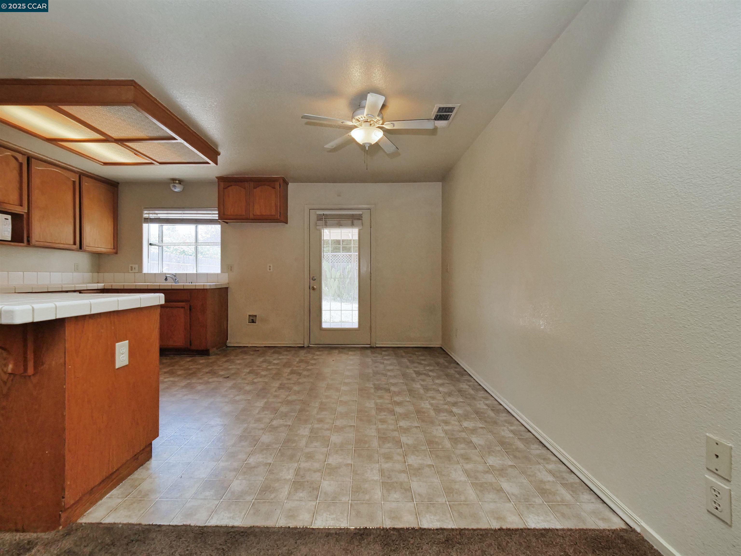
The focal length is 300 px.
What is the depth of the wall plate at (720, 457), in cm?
95.3
